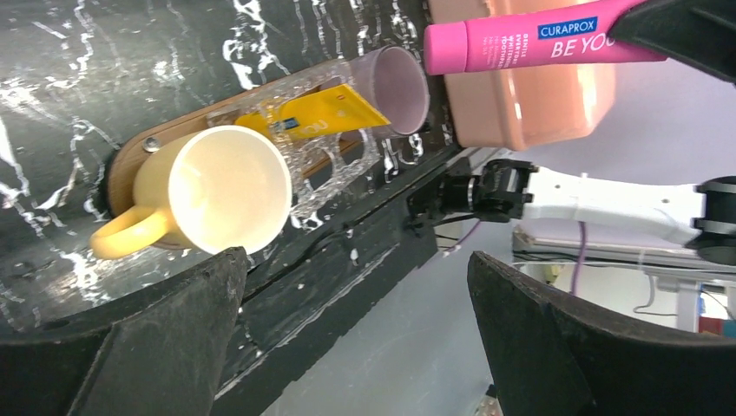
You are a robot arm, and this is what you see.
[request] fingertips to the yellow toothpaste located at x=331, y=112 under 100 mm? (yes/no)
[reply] no
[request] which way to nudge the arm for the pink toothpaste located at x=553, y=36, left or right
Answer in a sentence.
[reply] To bring the tool in line with the pink toothpaste located at x=553, y=36, nudge it right.
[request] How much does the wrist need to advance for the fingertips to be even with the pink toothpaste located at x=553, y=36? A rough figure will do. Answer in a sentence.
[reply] Along where the gripper points, the separation between its tips and the pink toothpaste located at x=553, y=36 is 126 mm.
